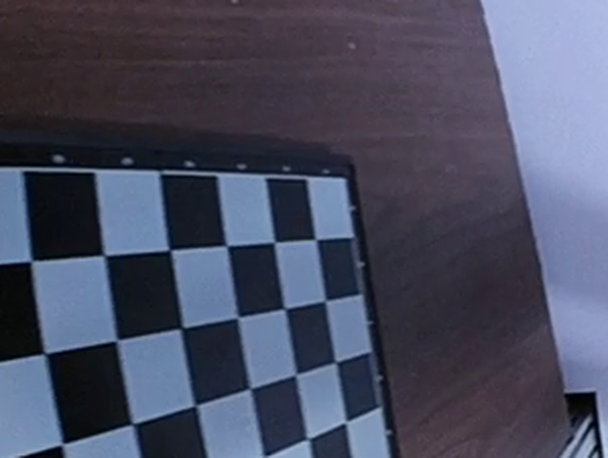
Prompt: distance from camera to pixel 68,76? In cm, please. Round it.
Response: 27 cm

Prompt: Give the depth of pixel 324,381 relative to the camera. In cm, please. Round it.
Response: 33 cm

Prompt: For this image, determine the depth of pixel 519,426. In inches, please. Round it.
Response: 21 in

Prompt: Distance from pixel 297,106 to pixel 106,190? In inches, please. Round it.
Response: 6 in

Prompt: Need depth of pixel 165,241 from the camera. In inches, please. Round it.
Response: 11 in

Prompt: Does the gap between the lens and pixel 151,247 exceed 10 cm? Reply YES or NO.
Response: YES

